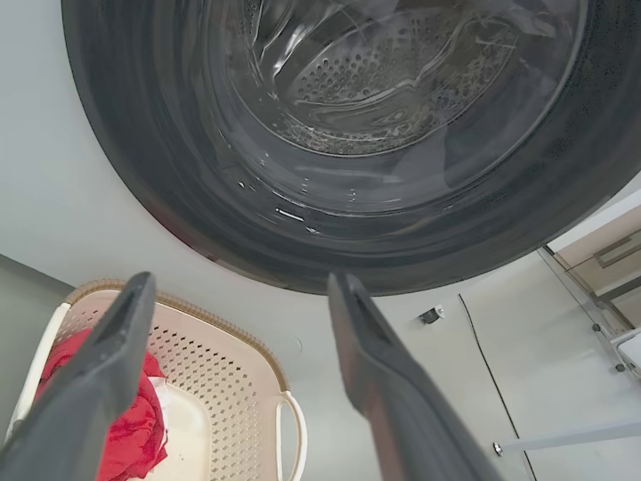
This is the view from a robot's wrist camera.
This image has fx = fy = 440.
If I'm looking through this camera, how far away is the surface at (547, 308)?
2.74 meters.

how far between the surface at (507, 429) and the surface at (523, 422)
0.16 meters.

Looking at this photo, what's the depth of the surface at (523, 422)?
1.49 meters.

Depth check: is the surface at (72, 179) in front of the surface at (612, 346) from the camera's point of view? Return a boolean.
True

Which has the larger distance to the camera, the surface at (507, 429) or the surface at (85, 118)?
The surface at (507, 429).

